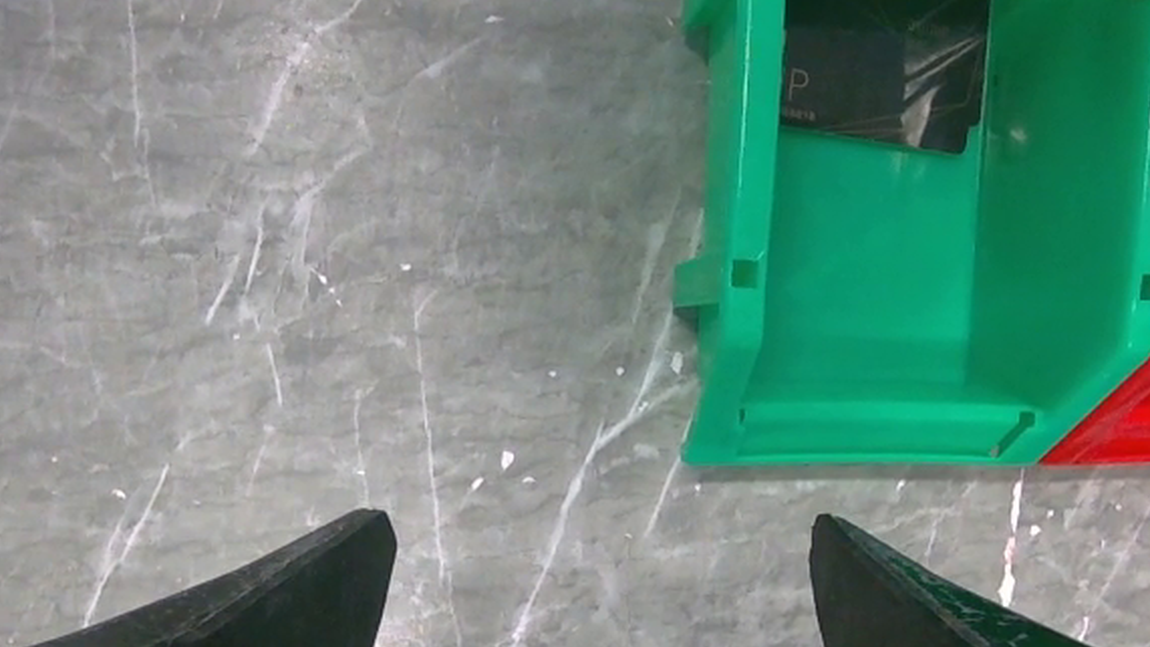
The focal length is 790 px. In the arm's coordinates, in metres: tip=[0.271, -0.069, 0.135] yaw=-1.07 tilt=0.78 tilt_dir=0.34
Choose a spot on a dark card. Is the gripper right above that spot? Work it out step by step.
Dark card: pixel (885, 27)
Where the gripper would land: (585, 452)
Gap right in the picture ≈ 0.100 m
Gap up in the picture ≈ 0.144 m
Picture right, in the arm's axes = (cos(yaw), sin(yaw)) = (cos(-1.07), sin(-1.07)) = (0.480, -0.877)
Picture up, in the arm's axes = (-sin(yaw), cos(yaw)) = (0.877, 0.480)
Move = gap right · picture right + gap up · picture up = 0.100 · (0.480, -0.877) + 0.144 · (0.877, 0.480) = (0.174, -0.019) m
Target = tip + move = (0.271, -0.069) + (0.174, -0.019) = (0.445, -0.088) m
Length of the move = √(0.174² + (-0.019)²) = 0.175 m
Lined up (within 0.02 m)? 0.175 ≥ 0.02, so no
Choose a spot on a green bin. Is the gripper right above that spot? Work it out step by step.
Green bin: pixel (899, 303)
Where the gripper would land: (585, 452)
Gap right in the picture ≈ 0.112 m
Gap up in the picture ≈ 0.053 m
Picture right, in the arm's axes = (cos(yaw), sin(yaw)) = (cos(-1.07), sin(-1.07)) = (0.480, -0.877)
Picture up, in the arm's axes = (-sin(yaw), cos(yaw)) = (0.877, 0.480)
Move = gap right · picture right + gap up · picture up = 0.112 · (0.480, -0.877) + 0.053 · (0.877, 0.480) = (0.100, -0.073) m
Target = tip + move = (0.271, -0.069) + (0.100, -0.073) = (0.371, -0.142) m
Length of the move = √(0.100² + (-0.073)²) = 0.124 m
Lined up (within 0.02 m)? 0.124 ≥ 0.02, so no
